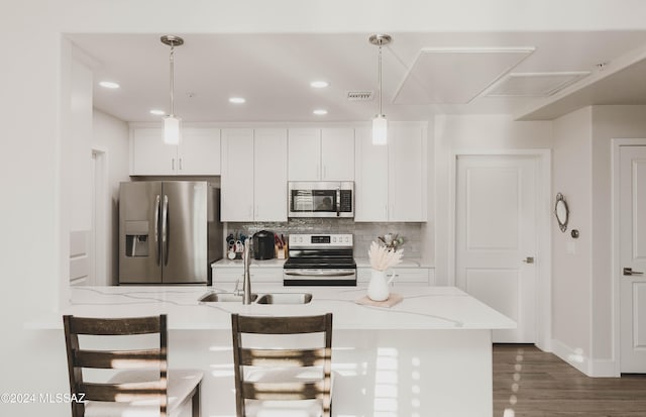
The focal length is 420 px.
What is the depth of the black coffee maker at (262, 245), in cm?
468.0
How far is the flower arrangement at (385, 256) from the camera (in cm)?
232.8
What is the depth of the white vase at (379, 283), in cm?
235.2
